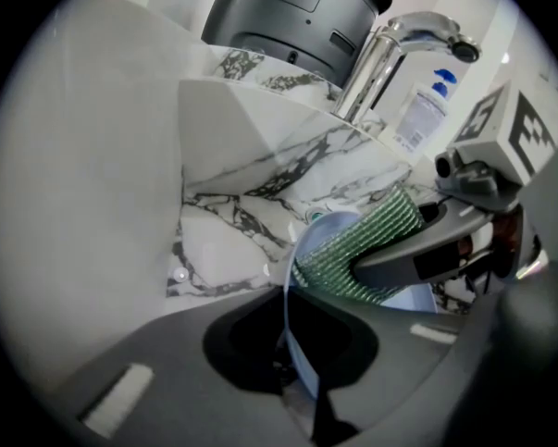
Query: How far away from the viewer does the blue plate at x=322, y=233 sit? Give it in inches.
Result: It's about 6.2 inches away.
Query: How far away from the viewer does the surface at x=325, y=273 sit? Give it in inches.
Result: It's about 4.4 inches away.
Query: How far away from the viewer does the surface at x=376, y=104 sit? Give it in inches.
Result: It's about 6.4 inches away.
